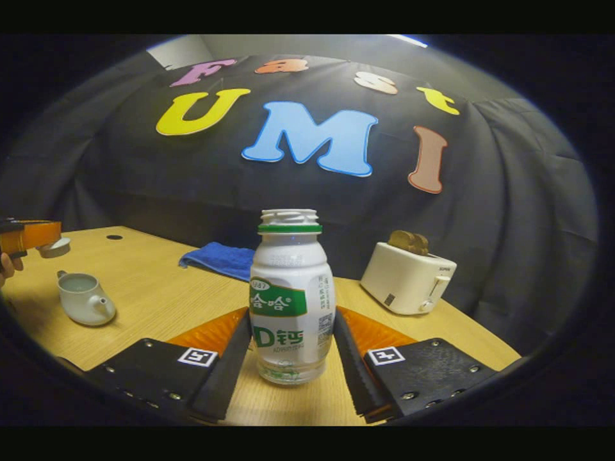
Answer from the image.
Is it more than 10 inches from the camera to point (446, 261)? Yes.
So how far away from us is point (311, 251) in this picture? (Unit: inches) Roughly 4.8 inches.
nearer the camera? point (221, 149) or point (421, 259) Point (421, 259).
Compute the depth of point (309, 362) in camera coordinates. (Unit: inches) Roughly 4.6 inches.
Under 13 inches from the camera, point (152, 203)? No.
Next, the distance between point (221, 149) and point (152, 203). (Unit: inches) Roughly 12.1 inches.
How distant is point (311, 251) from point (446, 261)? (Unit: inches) Roughly 15.4 inches.
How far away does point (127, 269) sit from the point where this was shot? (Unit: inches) Roughly 11.2 inches.
